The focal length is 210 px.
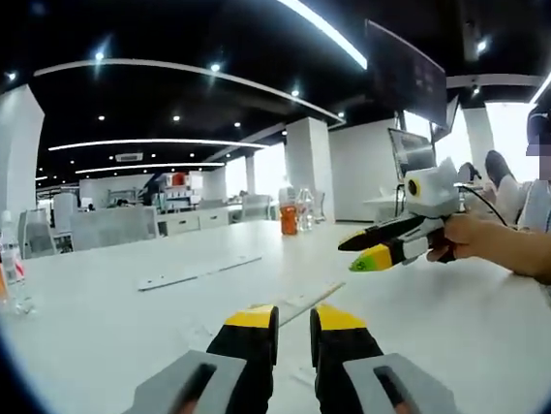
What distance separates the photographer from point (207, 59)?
2191 millimetres

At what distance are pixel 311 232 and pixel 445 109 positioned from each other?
977 mm

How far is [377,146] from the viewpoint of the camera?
418.2cm

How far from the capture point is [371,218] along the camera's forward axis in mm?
4387

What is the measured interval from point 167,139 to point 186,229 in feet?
11.881

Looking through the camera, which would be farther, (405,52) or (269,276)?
(405,52)

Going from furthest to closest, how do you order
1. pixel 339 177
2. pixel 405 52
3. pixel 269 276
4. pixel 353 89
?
pixel 339 177 > pixel 353 89 > pixel 405 52 > pixel 269 276

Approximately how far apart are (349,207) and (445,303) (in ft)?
16.008

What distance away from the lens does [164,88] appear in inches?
104.30

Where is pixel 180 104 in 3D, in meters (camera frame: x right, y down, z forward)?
(-1.852, -1.950, 3.274)

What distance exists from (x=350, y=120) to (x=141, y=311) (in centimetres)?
530.2

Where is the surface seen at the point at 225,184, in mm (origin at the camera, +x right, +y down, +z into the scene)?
(-1428, -627, 5674)

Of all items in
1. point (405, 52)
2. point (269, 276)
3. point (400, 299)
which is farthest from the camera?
point (405, 52)

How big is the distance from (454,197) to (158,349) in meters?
0.394

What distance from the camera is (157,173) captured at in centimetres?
575.0

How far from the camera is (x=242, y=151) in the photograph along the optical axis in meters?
5.693

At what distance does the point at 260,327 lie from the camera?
0.266 ft

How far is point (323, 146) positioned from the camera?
4478mm

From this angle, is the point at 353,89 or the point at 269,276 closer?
the point at 269,276

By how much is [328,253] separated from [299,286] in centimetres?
17.6

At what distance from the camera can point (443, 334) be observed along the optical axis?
0.118m

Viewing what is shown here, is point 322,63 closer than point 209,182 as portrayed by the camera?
Yes

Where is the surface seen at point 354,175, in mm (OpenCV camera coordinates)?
(1895, -750, 4627)
